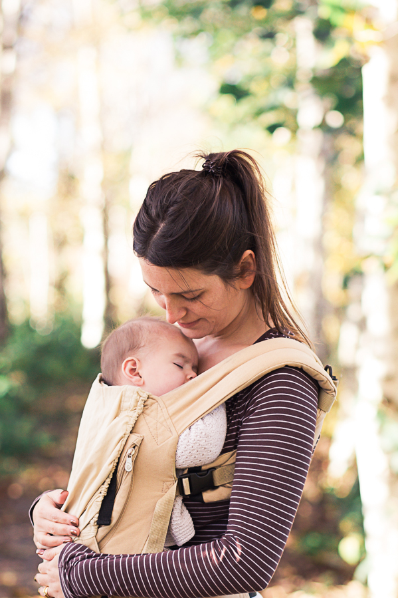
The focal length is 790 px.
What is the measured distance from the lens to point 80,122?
18.5 m

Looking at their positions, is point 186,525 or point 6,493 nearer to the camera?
point 186,525

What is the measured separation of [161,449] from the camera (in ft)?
4.79

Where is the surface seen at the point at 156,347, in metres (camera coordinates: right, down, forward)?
(-0.09, 0.10, 1.63)

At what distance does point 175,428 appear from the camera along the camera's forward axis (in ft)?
4.80

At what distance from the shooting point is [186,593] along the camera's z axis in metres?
1.35

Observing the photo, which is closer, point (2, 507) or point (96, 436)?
point (96, 436)

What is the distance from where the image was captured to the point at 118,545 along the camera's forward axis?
1.49m

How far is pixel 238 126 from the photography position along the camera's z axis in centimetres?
1122

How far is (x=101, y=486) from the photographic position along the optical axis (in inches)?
59.0

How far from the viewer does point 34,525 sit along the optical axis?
1.63m

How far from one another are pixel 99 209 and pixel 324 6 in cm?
1056

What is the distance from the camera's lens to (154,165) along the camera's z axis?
27.7 meters

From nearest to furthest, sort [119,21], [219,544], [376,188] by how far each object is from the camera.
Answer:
1. [219,544]
2. [376,188]
3. [119,21]

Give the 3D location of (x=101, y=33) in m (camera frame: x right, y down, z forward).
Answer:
(-1.82, -4.90, 15.04)

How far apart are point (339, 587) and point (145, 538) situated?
448cm

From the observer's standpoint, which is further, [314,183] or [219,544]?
[314,183]

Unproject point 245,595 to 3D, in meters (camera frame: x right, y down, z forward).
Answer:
(0.09, 0.59, 1.52)

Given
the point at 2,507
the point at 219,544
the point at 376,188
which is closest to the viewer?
the point at 219,544

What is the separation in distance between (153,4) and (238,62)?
10.8 ft

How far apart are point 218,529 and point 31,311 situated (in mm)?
21018

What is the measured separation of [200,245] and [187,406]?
0.30 metres

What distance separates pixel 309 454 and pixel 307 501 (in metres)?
6.22
